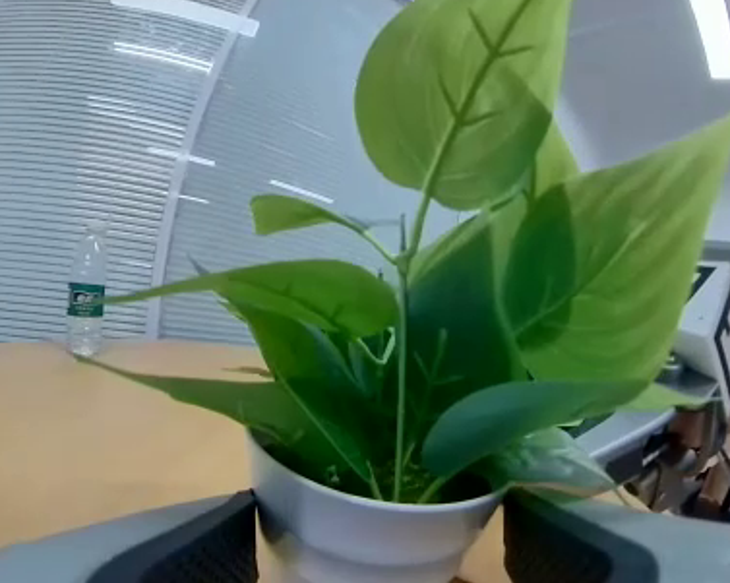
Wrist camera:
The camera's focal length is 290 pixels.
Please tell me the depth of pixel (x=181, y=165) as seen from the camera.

789mm

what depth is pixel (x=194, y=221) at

817mm

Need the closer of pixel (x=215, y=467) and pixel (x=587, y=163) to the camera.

pixel (x=215, y=467)

